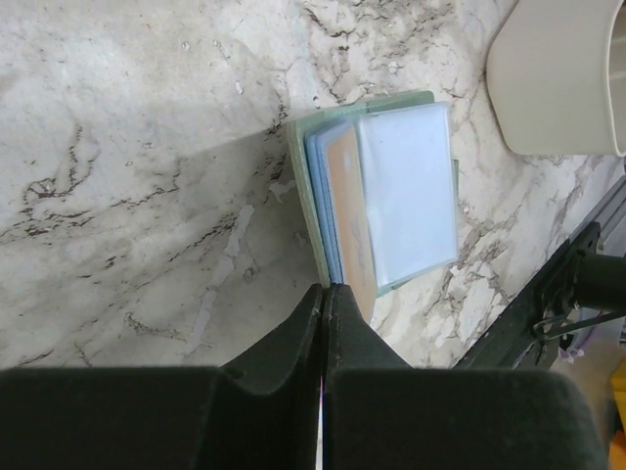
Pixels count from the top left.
Prompt: What is the depth value of the sage-green bifold card holder at (x=400, y=196) (meters)? No need to be exact.
Response: 0.19

Prompt: Kindly provide the distance between the sage-green bifold card holder at (x=400, y=196) and point (x=64, y=281). Use meters. No need to be exact.
Response: 0.13

Prompt: More than 0.1 m between the camera and point (x=436, y=346)? True or false?
Response: true

Prompt: Distance of point (x=436, y=346) relative to point (x=164, y=43) (meters)? No need to be exact.
Response: 0.24

